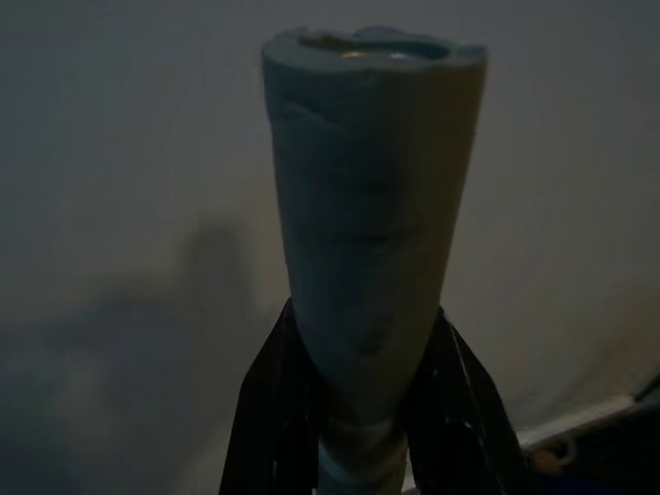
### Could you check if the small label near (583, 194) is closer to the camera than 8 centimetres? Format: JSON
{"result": null}

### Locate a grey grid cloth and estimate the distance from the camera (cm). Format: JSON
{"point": null, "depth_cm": null}

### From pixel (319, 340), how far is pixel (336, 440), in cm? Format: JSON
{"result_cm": 2.6}

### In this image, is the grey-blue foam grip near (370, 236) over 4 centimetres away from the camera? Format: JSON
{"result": true}

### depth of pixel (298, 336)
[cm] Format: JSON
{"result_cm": 7.3}

